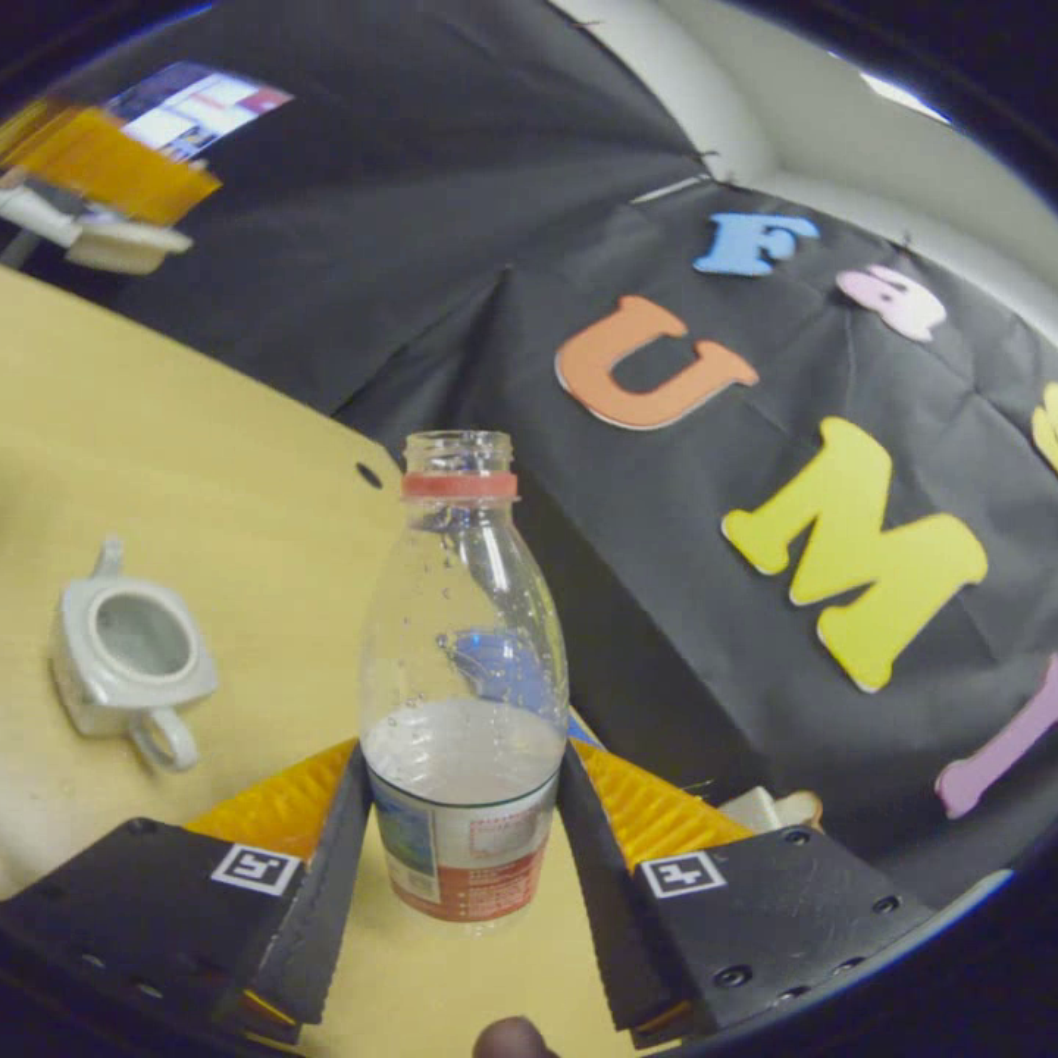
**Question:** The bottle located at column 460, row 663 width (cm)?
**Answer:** Approximately 5.1 centimetres

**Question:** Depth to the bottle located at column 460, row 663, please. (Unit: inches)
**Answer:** Approximately 4.3 inches

